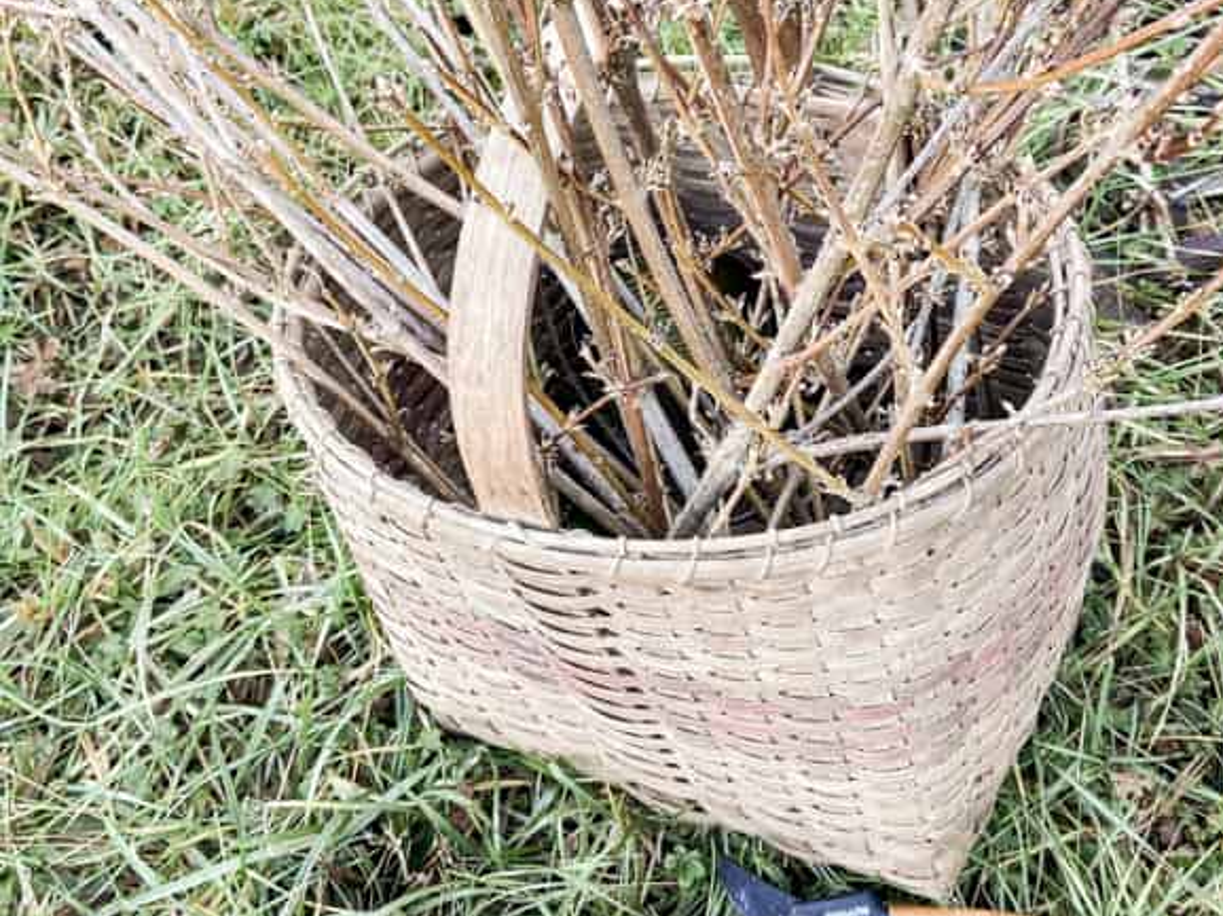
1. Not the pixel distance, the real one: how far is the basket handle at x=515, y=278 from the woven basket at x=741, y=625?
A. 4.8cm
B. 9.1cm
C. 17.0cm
C.
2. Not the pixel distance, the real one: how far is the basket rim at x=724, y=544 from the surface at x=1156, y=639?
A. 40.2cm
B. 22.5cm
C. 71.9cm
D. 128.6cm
A.
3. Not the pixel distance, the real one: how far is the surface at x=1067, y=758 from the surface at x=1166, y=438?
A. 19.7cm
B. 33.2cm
A.
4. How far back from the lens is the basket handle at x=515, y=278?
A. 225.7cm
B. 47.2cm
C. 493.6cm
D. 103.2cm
D.
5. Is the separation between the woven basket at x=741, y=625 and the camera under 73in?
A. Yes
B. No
A.
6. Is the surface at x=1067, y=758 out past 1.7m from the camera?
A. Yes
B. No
B.
